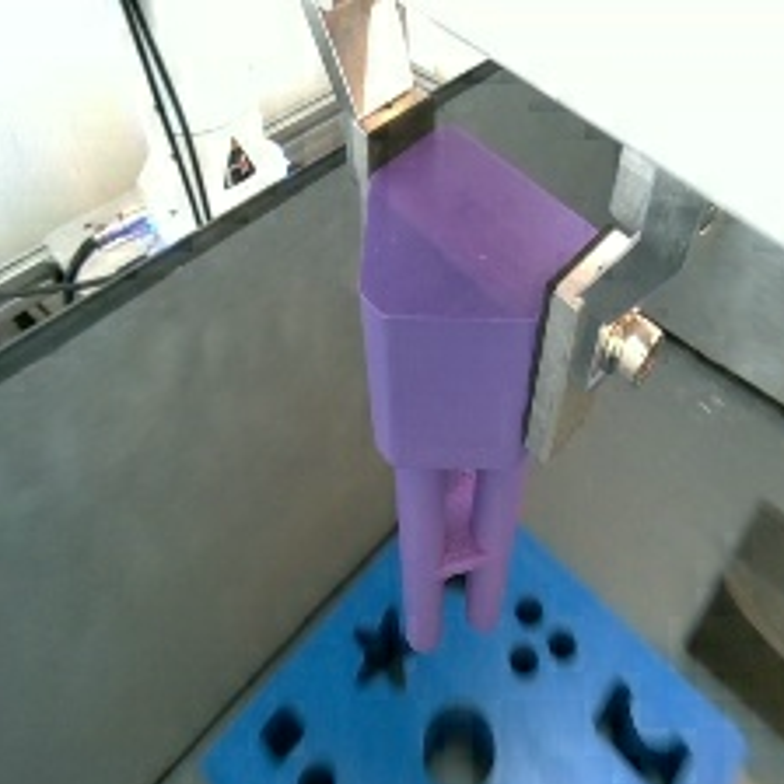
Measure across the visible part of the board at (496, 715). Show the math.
Real size ≈ 29.1 cm
Opposite edges: (236, 715), (722, 715)
Size in pixels = 722 − 236 = 486 px
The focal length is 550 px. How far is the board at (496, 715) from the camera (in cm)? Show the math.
Depth = focal length × real size ÷ size in pixels = 550 × 29.1 ÷ 486 = 32.9 cm
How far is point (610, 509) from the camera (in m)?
0.461
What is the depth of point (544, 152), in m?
0.543
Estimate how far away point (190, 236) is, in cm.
38.6
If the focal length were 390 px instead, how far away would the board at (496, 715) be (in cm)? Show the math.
Depth = focal length × real size ÷ size in pixels = 390 × 29.1 ÷ 486 = 23.4 cm
